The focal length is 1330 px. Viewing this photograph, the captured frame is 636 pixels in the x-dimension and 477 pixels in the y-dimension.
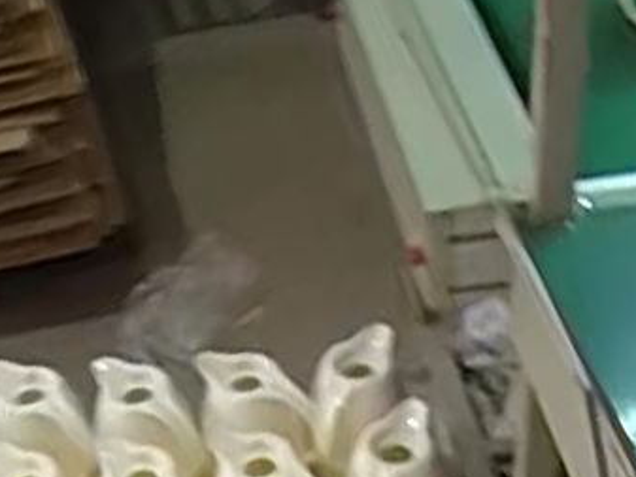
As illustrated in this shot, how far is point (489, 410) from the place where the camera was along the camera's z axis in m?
2.172

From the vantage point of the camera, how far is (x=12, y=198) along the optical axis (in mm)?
2263

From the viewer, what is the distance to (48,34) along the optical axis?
2201 millimetres

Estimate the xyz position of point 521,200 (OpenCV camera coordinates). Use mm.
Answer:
(204, -39, 1360)

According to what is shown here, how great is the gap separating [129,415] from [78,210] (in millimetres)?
598

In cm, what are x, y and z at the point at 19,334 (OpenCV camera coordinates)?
(-54.0, 17.5, 238.2)

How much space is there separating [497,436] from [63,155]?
856 mm

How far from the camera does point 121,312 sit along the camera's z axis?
7.865 ft

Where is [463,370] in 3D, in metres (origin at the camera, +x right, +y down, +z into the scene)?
(0.238, 0.217, 2.240)

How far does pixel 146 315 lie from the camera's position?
241.2 cm

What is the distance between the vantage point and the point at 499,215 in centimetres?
138.2

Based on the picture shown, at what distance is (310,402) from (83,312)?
71.8cm

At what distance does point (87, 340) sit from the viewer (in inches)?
95.00

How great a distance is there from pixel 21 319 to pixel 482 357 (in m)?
0.821

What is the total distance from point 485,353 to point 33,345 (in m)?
0.810

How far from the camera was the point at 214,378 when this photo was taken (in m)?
1.836

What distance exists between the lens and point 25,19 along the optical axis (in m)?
2.132
